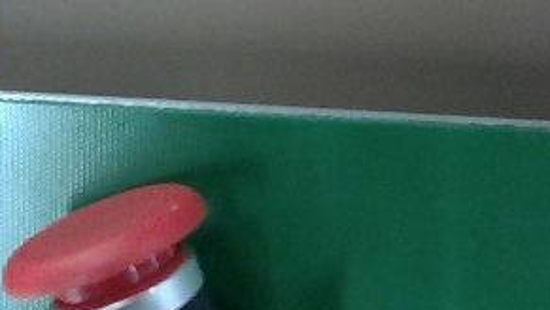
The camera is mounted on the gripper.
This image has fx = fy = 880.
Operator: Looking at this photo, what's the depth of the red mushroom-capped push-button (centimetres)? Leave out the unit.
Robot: 15.9
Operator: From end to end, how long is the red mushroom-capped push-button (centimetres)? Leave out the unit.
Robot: 4.0
